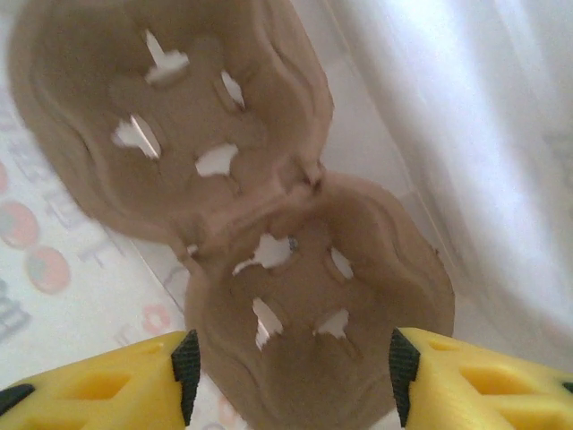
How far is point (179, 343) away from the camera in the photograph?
81 millimetres

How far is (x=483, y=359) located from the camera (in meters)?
0.071

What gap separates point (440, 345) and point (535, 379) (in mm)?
19

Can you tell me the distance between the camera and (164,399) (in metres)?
0.071

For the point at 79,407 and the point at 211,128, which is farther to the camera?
the point at 211,128

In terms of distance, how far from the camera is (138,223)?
4.96 inches

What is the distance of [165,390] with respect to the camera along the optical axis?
0.071 m

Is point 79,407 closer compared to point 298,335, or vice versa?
point 79,407

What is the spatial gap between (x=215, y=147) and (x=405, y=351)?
98mm

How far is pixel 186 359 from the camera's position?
8.4 cm

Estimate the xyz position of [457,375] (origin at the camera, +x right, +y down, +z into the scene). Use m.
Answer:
(0.032, 0.029, 0.065)

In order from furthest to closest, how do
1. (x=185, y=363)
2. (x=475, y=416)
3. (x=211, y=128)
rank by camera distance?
(x=211, y=128) > (x=185, y=363) > (x=475, y=416)

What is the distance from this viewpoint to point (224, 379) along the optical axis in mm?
129

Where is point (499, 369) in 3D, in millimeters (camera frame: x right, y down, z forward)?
(42, 29, 68)

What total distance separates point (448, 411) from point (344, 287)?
8.9 centimetres

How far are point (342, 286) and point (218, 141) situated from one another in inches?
3.07

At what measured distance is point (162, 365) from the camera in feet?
0.235
